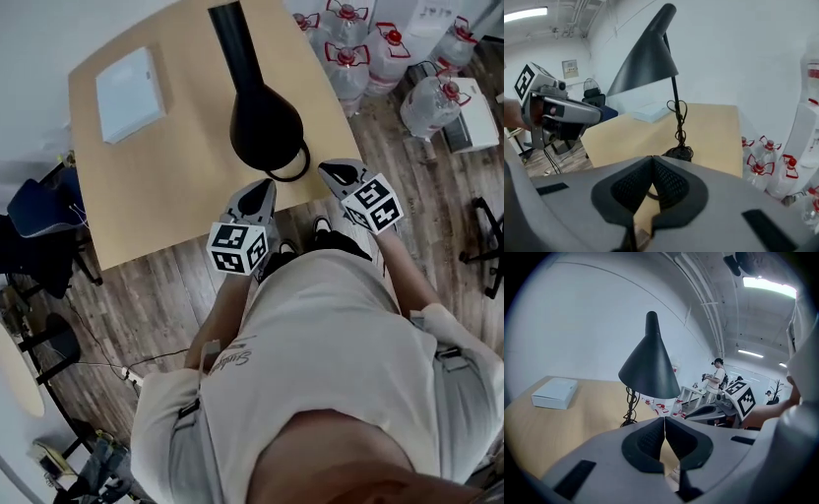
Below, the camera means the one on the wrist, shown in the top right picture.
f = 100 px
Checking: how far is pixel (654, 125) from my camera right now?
63.3 centimeters
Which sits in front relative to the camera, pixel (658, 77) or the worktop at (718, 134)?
Pixel (658, 77)
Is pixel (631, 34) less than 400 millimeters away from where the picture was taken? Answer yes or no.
No
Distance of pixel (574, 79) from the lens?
196.0 centimeters
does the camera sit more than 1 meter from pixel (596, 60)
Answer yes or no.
Yes
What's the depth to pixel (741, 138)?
38.3 centimeters
